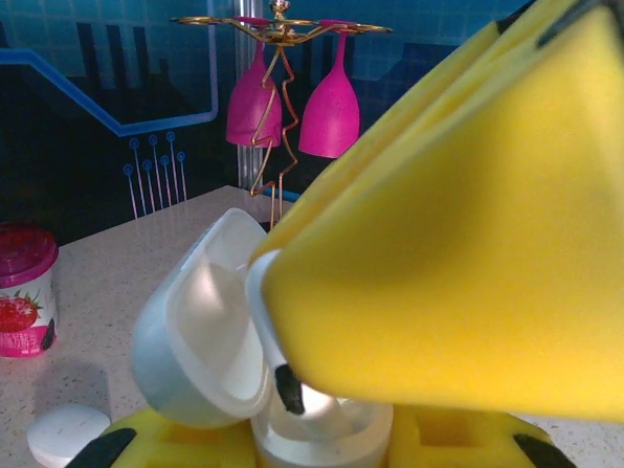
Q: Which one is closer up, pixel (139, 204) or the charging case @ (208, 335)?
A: The charging case @ (208, 335)
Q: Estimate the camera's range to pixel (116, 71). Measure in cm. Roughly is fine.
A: 61 cm
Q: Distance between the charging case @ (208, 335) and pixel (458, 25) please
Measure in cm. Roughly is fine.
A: 68 cm
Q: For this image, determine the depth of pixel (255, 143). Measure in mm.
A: 578 mm
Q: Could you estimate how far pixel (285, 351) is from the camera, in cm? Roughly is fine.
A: 4 cm
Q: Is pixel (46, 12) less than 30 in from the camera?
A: Yep
